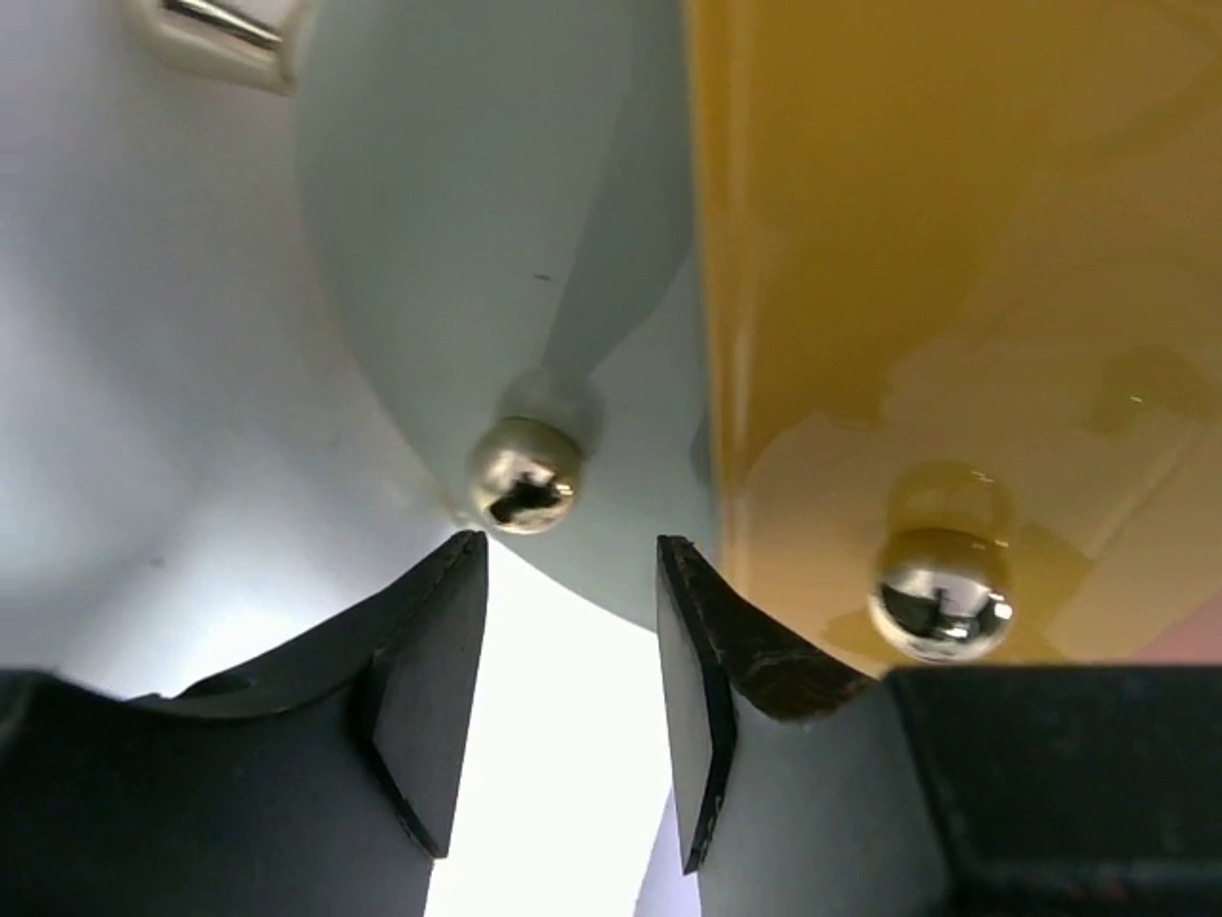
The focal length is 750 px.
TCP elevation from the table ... 71 millimeters
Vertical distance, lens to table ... 120 millimeters
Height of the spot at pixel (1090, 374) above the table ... 148 millimeters
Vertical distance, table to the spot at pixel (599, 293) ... 80 millimeters
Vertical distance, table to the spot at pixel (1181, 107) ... 144 millimeters
